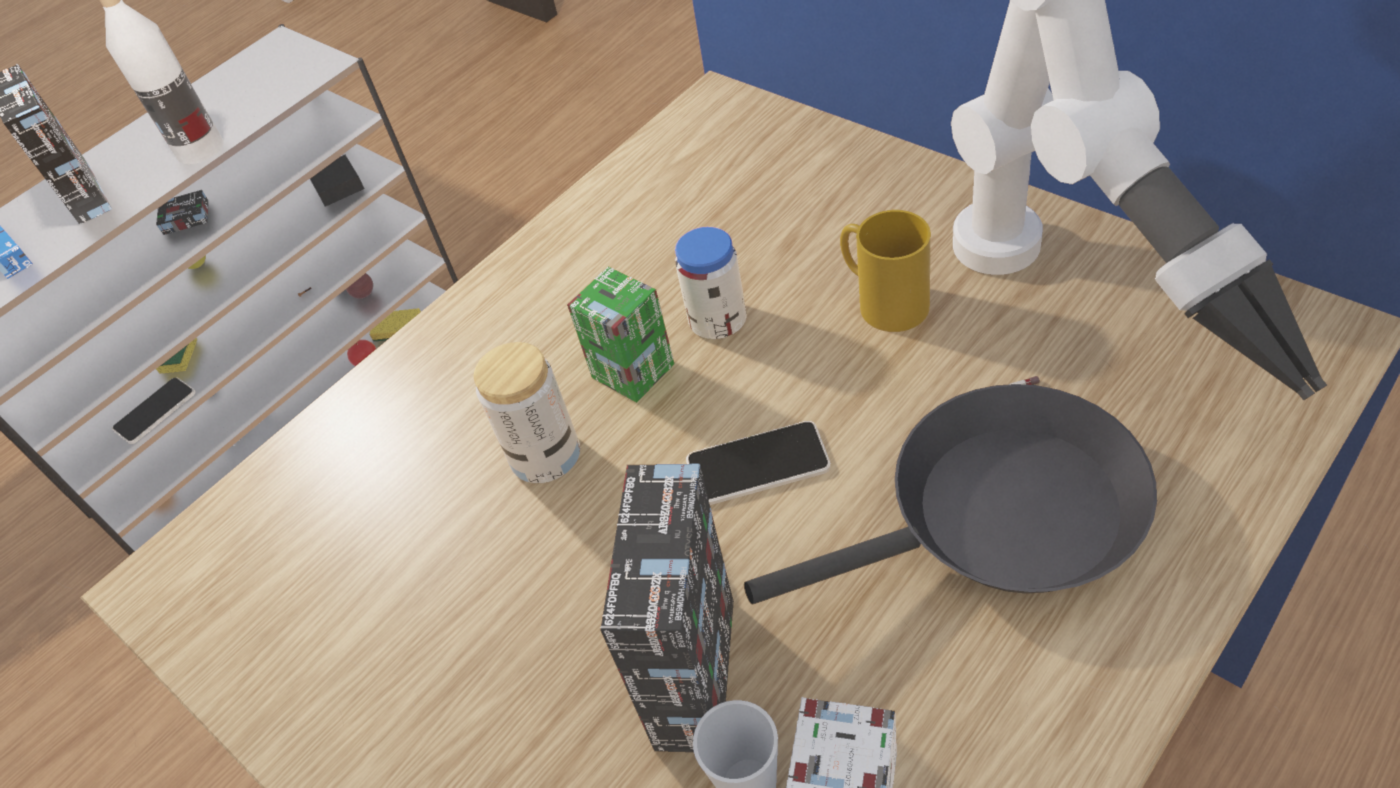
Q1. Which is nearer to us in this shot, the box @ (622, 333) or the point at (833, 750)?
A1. point at (833, 750)

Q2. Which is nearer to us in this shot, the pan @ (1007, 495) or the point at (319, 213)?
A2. pan @ (1007, 495)

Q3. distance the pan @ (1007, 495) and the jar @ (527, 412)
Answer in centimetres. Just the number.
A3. 48.1

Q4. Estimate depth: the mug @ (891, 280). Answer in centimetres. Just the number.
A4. 120.9

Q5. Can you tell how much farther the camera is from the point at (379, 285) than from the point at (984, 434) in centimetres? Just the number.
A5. 138.5

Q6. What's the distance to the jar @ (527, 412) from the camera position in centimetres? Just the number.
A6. 111.2

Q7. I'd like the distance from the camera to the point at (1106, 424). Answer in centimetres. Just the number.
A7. 110.2

